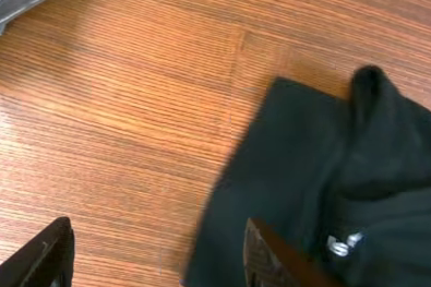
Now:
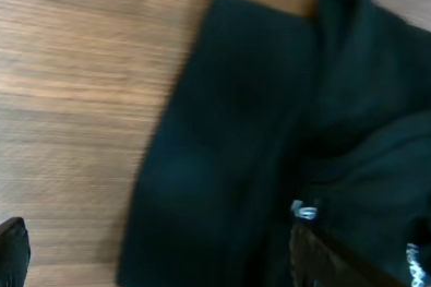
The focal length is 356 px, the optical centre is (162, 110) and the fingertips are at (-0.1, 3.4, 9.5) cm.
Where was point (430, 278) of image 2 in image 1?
out of view
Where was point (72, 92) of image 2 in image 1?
[177, 138]
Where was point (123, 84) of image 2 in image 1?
[212, 137]
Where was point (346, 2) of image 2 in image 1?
[372, 89]
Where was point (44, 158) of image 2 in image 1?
[151, 181]
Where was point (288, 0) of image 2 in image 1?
[335, 89]
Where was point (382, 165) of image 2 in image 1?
[410, 225]
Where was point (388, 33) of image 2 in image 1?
[413, 117]
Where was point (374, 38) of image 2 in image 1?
[399, 118]
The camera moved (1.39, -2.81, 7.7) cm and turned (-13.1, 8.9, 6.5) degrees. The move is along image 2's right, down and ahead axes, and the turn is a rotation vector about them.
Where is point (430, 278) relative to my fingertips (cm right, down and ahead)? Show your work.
Same point in image 1: out of view, so can't triangulate
Depth by eye ≈ 24.4 cm
Right of the camera ≈ 18.7 cm
Down from the camera ≈ 11.8 cm
From the fingertips = (right, down, depth) - fingertips = (18.7, 11.8, 24.4) - (-0.1, 3.4, 9.5) = (18.8, 8.4, 14.9) cm
Would the fingertips close on that exact spot? no
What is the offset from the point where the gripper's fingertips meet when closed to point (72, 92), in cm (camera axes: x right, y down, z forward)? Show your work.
Same point in image 1: (177, 138)
Lens distortion: small
Without the rotation = (177, 138) rotated by (13.1, -8.9, -6.5) degrees = (120, 57)
Disparity in x = 120 - 72 = 48 px
Pixels from centre = 120 - 162 = -42 px
Depth = (focal length * move right - pixels from centre * move ahead) / disparity = (356 * 1.39 - (-42) * 7.7) / 48 = (494.84 - (-323.4)) / 48 = 818.24 / 48 = 17.0 cm
Right of the camera = (x - centre x) * depth / focal length = (72 - 162) * 17.0 / 356 = -4.3 cm
Down from the camera = (y - centre y) * depth / focal length = (92 - 110) * 17.0 / 356 = -0.9 cm
From the fingertips = (right, down, depth) - fingertips = (-4.3, -0.9, 17.0) - (-0.1, 3.4, 9.5) = (-4.2, -4.3, 7.5) cm
Would the fingertips close on that exact spot? no
